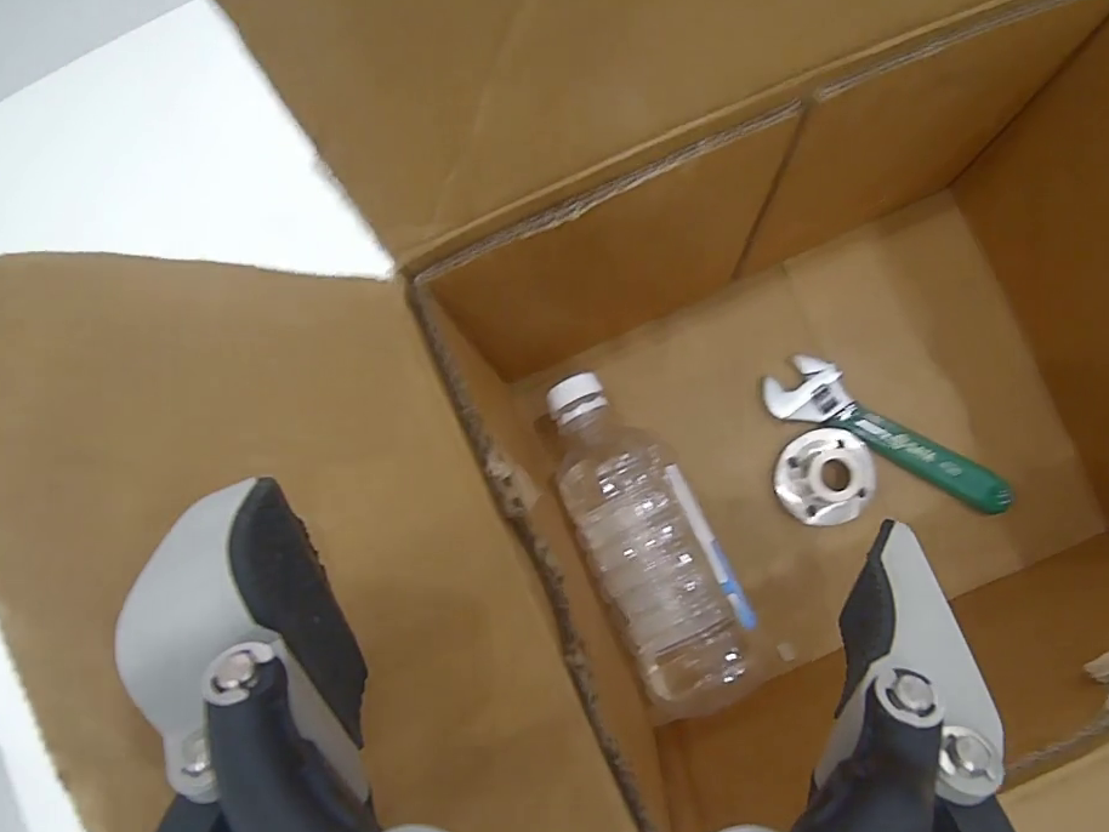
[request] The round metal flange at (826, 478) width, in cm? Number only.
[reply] 5.7
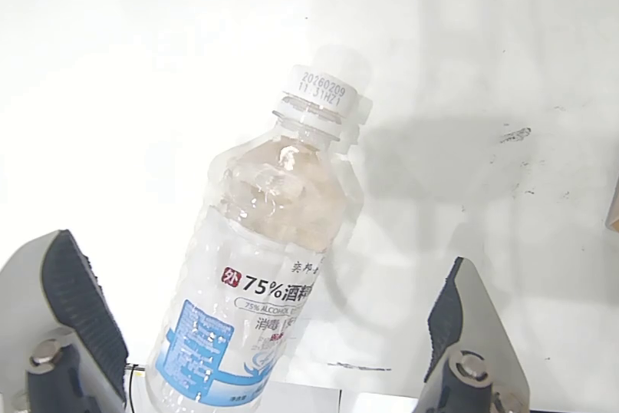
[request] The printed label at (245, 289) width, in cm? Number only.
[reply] 5.3
